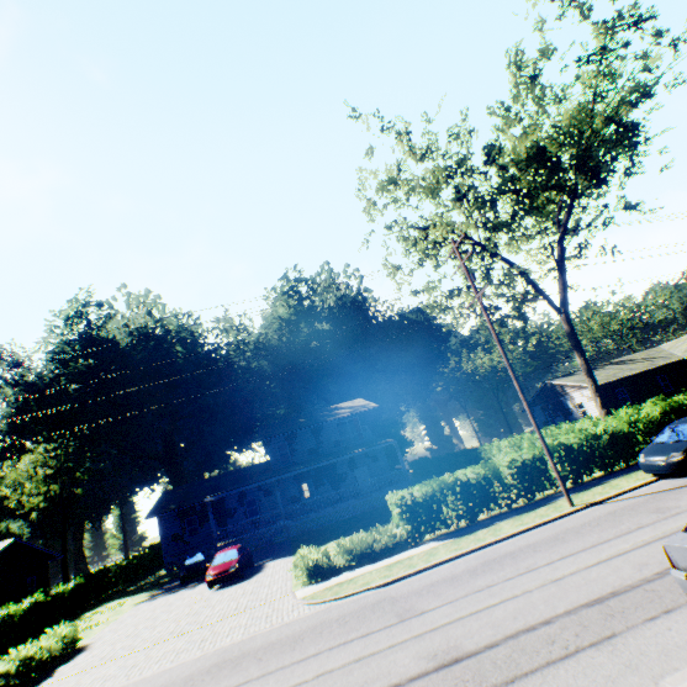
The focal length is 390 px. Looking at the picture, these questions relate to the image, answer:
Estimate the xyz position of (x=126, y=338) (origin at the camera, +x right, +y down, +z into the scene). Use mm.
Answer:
(-25736, -440, 46430)

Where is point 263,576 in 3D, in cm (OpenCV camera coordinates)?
(-425, 1235, 2029)

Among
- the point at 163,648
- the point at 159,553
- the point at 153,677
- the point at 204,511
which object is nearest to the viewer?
the point at 153,677

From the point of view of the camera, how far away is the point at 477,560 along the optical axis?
39.3 feet

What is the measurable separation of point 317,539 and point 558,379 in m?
30.1

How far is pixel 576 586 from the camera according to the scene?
8.22m

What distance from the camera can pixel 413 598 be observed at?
1045 centimetres

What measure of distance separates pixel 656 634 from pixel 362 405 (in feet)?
109

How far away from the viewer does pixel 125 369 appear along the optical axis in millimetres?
43125

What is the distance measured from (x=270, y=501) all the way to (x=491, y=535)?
941 inches

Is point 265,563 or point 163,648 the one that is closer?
point 163,648

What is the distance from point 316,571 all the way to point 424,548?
4466mm

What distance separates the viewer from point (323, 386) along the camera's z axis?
193 ft

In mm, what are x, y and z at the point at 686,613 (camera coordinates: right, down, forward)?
(5436, 4306, 6169)

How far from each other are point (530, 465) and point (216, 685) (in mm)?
14843

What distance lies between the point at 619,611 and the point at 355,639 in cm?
551

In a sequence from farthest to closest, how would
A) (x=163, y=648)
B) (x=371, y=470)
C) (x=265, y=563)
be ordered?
(x=371, y=470) > (x=265, y=563) > (x=163, y=648)

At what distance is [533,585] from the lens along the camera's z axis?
894 cm

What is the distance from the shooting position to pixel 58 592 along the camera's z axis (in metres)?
27.4

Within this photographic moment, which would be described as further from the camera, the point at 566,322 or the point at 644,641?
the point at 566,322

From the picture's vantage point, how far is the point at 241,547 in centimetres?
2398

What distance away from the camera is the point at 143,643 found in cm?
1453
